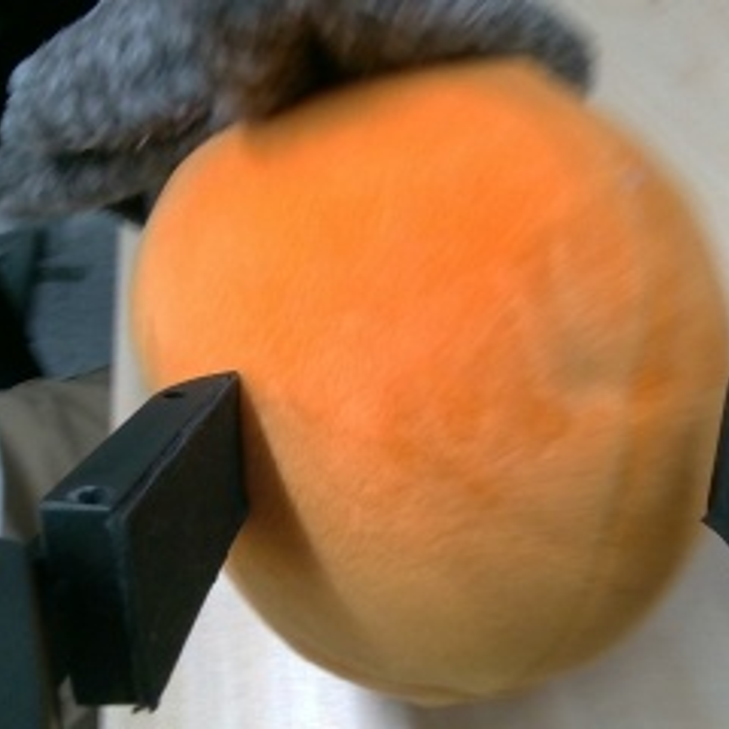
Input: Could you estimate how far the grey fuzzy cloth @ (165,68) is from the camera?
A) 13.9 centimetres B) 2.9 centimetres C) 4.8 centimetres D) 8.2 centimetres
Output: A
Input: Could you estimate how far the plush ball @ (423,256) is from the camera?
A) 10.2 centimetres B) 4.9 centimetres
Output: A
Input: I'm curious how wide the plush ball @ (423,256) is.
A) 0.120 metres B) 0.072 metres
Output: B
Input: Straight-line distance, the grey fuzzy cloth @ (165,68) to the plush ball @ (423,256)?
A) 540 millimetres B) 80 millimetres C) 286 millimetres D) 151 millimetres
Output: B
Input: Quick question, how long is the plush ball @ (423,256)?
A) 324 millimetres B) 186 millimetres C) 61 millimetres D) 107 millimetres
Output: D
